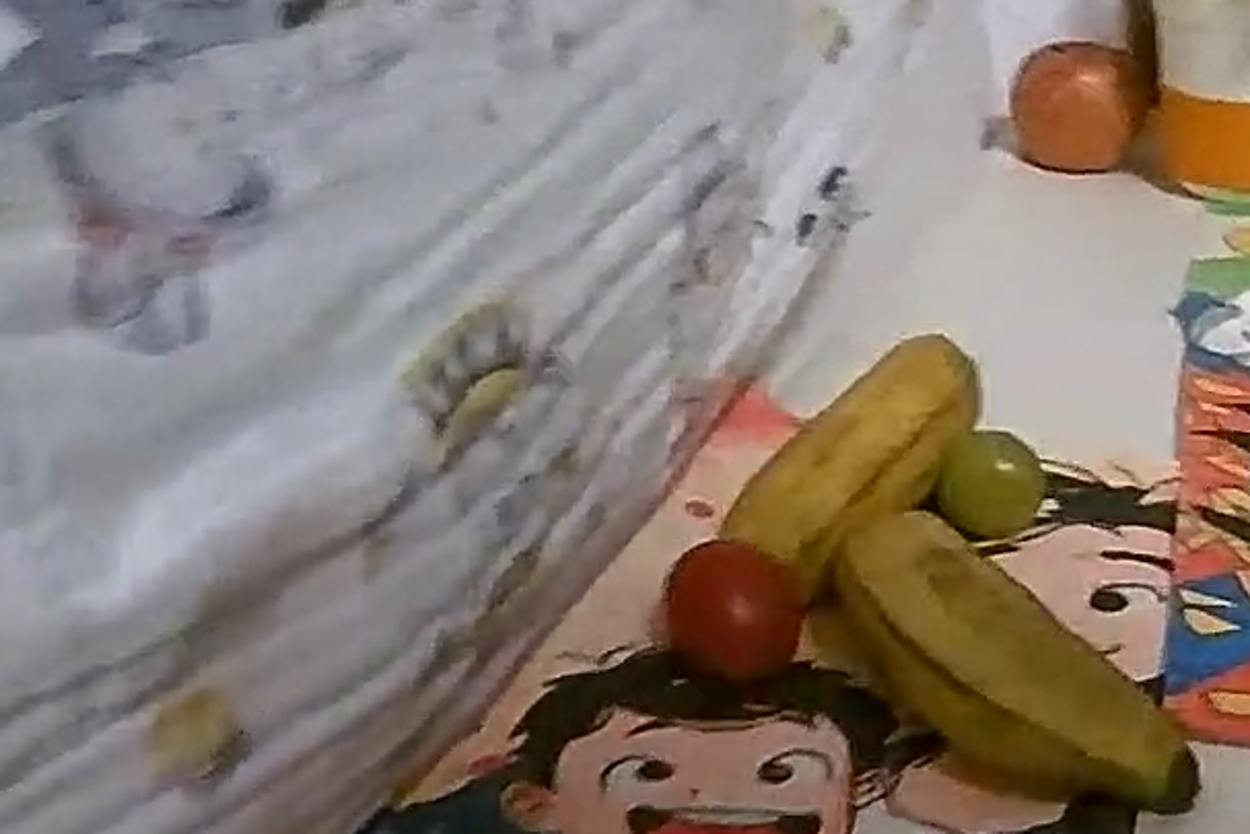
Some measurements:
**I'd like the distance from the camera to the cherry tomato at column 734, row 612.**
31.4 cm.

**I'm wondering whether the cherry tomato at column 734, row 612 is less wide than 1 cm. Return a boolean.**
False

